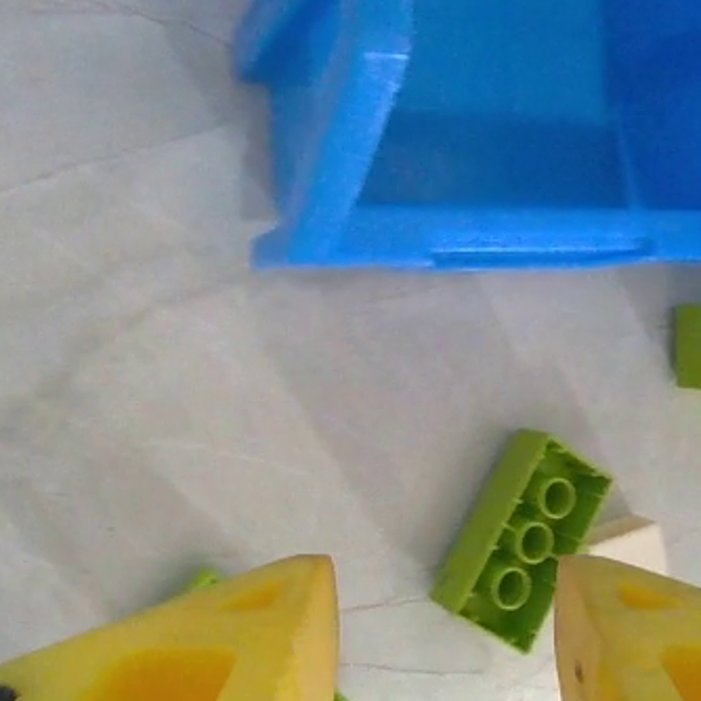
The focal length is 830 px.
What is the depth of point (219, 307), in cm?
24.4
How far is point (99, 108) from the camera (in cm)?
23.2
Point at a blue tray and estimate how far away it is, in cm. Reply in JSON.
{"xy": [410, 234], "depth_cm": 21.1}
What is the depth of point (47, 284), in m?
0.22
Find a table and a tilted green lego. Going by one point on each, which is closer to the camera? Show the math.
Table: at (32, 307), depth ≈ 22.3 cm
Tilted green lego: at (521, 538), depth ≈ 26.1 cm
Depths: 22.3 < 26.1
Closer: table
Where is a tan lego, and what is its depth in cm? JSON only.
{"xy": [628, 538], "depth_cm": 28.6}
